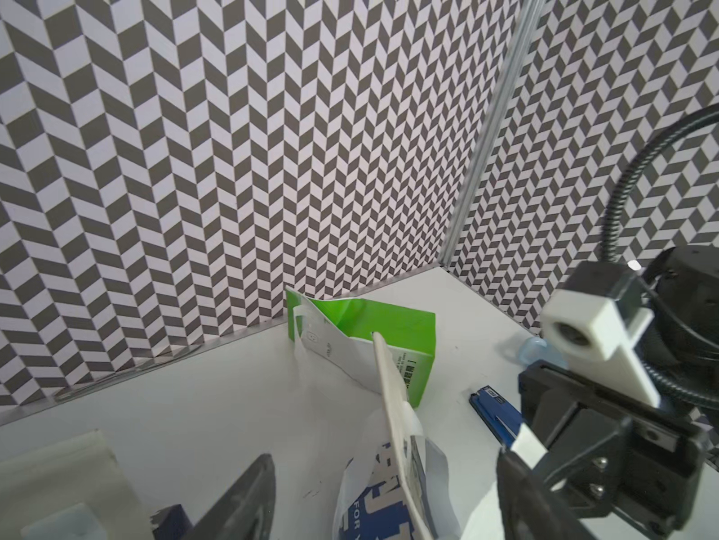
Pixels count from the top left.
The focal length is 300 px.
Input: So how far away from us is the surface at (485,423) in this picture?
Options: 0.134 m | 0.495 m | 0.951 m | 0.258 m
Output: 0.495 m
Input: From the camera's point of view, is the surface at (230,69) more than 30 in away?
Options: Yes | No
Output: No
